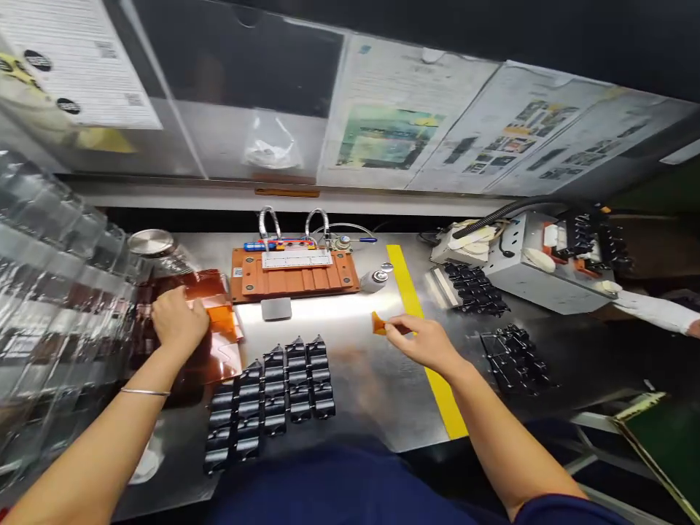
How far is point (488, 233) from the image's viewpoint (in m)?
0.73

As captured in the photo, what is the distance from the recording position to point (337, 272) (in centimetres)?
57.5

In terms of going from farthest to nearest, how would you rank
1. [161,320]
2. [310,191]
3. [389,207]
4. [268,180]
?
[389,207], [310,191], [268,180], [161,320]

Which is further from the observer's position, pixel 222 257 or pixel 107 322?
pixel 222 257

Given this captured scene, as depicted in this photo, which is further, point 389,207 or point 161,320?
point 389,207

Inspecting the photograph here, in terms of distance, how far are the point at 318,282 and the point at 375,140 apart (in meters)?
0.40

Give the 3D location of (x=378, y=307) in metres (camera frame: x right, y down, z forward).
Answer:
(0.079, 0.167, 0.653)

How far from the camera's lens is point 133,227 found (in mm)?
1542

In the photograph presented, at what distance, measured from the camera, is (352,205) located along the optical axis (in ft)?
1.90

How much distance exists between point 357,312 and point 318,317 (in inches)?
4.19

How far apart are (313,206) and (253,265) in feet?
0.79

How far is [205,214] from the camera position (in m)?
1.37

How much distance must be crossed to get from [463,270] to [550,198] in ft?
1.16

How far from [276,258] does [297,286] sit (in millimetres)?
103

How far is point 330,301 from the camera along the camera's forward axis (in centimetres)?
64.3

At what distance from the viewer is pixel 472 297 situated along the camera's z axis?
664 millimetres

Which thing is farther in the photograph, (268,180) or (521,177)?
(521,177)

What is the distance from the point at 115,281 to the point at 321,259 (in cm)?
40.9

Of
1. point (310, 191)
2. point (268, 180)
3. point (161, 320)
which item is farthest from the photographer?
point (310, 191)

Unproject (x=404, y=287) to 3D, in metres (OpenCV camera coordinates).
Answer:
(0.159, 0.098, 0.688)

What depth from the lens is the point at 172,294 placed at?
383 millimetres

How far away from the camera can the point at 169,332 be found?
0.35 metres

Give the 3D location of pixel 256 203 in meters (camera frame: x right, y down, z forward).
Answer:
(-0.219, -0.182, 0.518)
